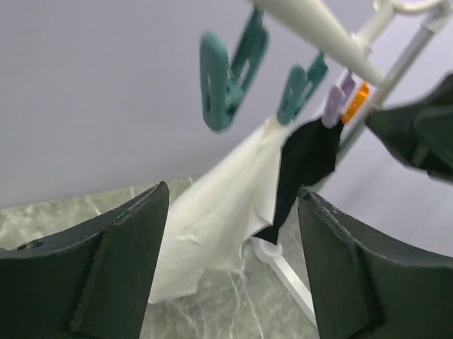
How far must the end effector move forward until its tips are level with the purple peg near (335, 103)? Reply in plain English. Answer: The remaining forward travel before the fingers are even with the purple peg near (335, 103) is 186 millimetres.
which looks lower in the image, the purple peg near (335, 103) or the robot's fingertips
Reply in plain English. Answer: The robot's fingertips are lower in the image.
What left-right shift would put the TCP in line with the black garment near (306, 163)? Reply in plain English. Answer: Lining my fingers up with the black garment near (306, 163) takes a sideways move of 87 millimetres right.
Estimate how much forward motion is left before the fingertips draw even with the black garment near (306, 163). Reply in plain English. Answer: The gripper's remaining advance to be level with the black garment near (306, 163) is 170 millimetres.
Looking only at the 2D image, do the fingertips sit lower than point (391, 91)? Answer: Yes.
